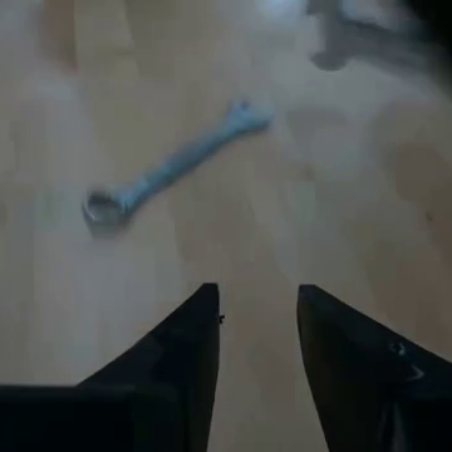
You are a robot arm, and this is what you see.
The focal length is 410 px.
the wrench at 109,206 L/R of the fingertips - left
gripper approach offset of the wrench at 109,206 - 0.111 m
